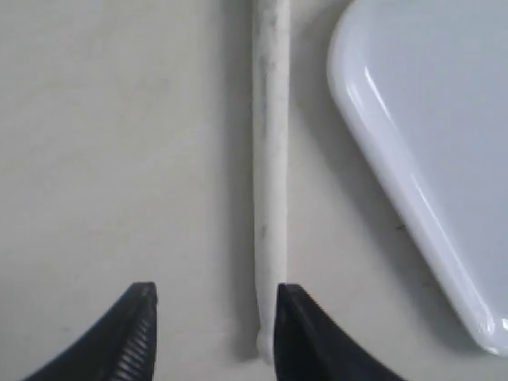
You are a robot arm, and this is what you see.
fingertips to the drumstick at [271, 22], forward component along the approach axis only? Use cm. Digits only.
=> 7.9
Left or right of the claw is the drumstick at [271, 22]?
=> right
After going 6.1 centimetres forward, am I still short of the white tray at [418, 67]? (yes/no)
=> Yes
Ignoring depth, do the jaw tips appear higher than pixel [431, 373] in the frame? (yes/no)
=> Yes
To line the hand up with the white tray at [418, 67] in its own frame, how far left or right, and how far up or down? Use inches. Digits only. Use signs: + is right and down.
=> (3.1, -2.3)
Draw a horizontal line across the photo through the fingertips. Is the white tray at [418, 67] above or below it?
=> Above
